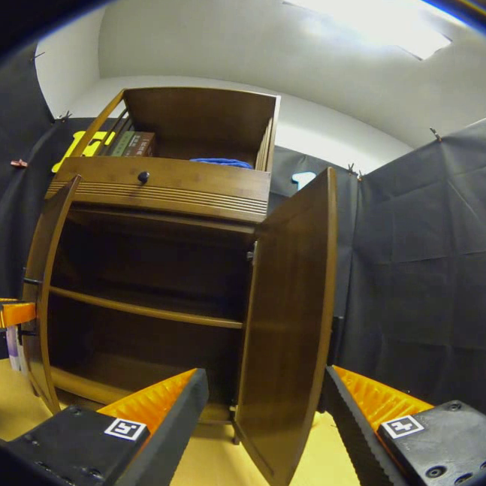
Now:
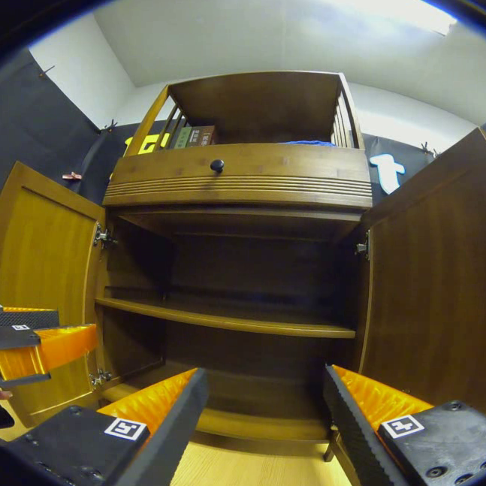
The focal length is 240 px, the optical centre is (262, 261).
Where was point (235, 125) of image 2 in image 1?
[174, 133]
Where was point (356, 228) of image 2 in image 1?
[248, 238]
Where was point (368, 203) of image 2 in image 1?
[260, 219]
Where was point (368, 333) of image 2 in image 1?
[249, 325]
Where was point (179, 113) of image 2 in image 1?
[127, 115]
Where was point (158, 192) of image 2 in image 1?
[93, 194]
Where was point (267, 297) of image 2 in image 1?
[177, 294]
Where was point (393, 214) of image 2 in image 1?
[271, 229]
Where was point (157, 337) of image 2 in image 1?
[80, 326]
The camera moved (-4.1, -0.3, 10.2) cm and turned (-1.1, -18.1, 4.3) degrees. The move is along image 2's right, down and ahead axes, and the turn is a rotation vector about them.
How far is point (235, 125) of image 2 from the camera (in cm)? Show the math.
In image 1: (174, 133)
Lens distortion: too large to triangulate
Estimated depth ≈ 81.6 cm
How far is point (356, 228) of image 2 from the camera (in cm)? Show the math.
In image 1: (248, 238)
Lens distortion: too large to triangulate
Estimated depth ≈ 44.9 cm
